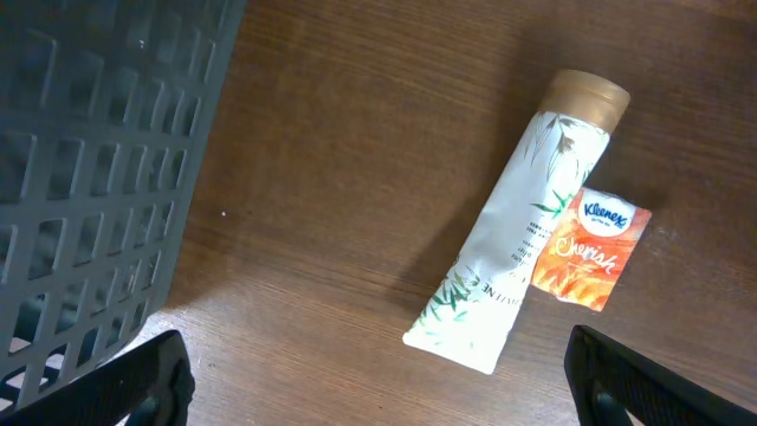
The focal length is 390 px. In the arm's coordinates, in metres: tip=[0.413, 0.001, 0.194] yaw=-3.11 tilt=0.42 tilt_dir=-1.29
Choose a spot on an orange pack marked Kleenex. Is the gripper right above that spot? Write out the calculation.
Orange pack marked Kleenex: at (584, 255)
Where the gripper would land: (406, 245)
Error right in the picture ≈ 0.120 m
Error up in the picture ≈ -0.001 m
Picture right, in the arm's axes = (cos(yaw), sin(yaw)) = (cos(-3.11), sin(-3.11)) = (-1.000, -0.032)
Picture up, in the arm's axes = (-sin(yaw), cos(yaw)) = (0.032, -1.000)
Move = error right × picture right + error up × picture up = 0.120 × (-1.000, -0.032) + (-0.001) × (0.032, -1.000) = (-0.120, -0.003) m
New position = tip + move = (0.413, 0.001) + (-0.120, -0.003) = (0.293, -0.002) m
Distance to move = √((-0.120)² + (-0.003)²) = 0.120 m
Lined up (within 0.02 m)? 0.120 ≥ 0.02, so no
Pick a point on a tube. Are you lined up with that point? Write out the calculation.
Tube: at (461, 329)
Where the gripper would land: (406, 245)
Error right in the picture ≈ 0.039 m
Error up in the picture ≈ -0.053 m
Picture right, in the arm's axes = (cos(yaw), sin(yaw)) = (cos(-3.11), sin(-3.11)) = (-1.000, -0.032)
Picture up, in the arm's axes = (-sin(yaw), cos(yaw)) = (0.032, -1.000)
Move = error right × picture right + error up × picture up = 0.039 × (-1.000, -0.032) + (-0.053) × (0.032, -1.000) = (-0.041, 0.052) m
New position = tip + move = (0.413, 0.001) + (-0.041, 0.052) = (0.372, 0.053) m
Distance to move = √((-0.041)² + 0.052²) = 0.066 m
Lined up (within 0.02 m)? 0.066 ≥ 0.02, so no
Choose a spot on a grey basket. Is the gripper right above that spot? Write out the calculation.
Grey basket: at (114, 64)
Where the gripper would land: (406, 245)
Error right in the picture ≈ -0.129 m
Error up in the picture ≈ 0.097 m
Picture right, in the arm's axes = (cos(yaw), sin(yaw)) = (cos(-3.11), sin(-3.11)) = (-1.000, -0.032)
Picture up, in the arm's axes = (-sin(yaw), cos(yaw)) = (0.032, -1.000)
Move = error right × picture right + error up × picture up = -0.129 × (-1.000, -0.032) + 0.097 × (0.032, -1.000) = (0.132, -0.093) m
New position = tip + move = (0.413, 0.001) + (0.132, -0.093) = (0.545, -0.092) m
Distance to move = √(0.132² + (-0.093)²) = 0.161 m
Lined up (within 0.02 m)? 0.161 ≥ 0.02, so no
